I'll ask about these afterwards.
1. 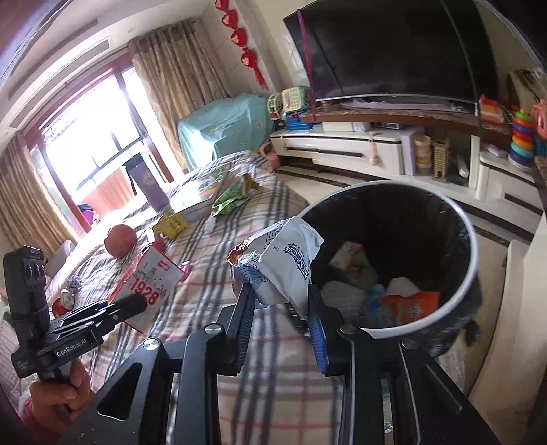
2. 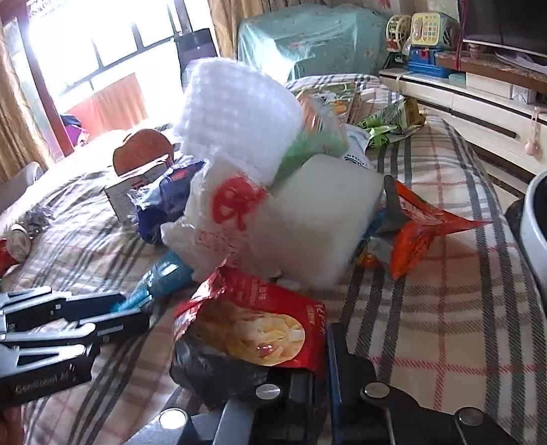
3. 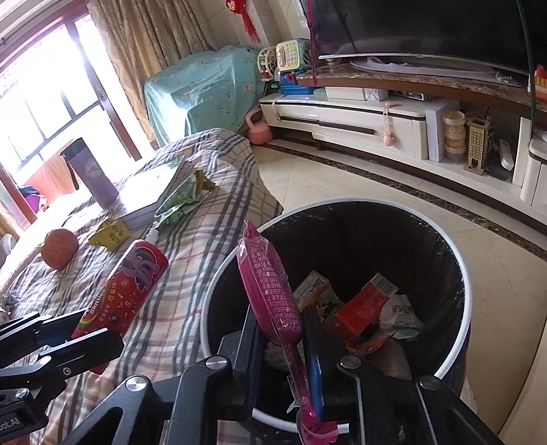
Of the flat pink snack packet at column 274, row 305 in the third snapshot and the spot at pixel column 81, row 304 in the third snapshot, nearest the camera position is the flat pink snack packet at column 274, row 305 in the third snapshot.
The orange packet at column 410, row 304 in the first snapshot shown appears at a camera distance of 0.19m.
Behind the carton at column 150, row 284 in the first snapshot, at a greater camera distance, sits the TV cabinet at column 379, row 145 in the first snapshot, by 0.74m.
